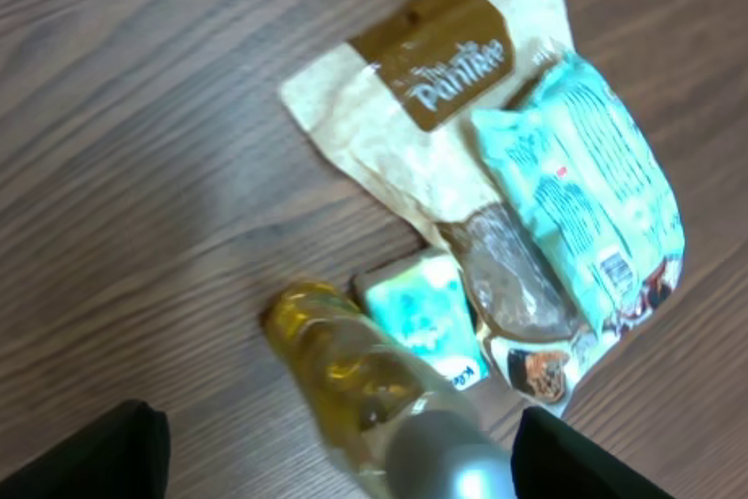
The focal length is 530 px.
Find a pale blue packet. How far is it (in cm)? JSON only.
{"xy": [566, 151], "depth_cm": 25.1}
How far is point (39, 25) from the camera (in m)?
0.233
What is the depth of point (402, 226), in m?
0.286
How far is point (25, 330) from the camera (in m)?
0.243
